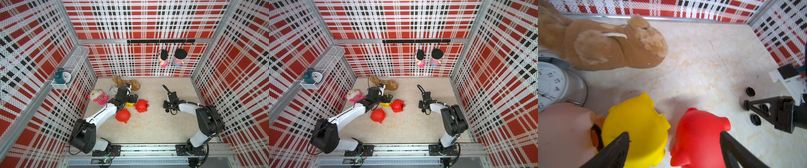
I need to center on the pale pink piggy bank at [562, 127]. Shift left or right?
Left, as far as I can tell.

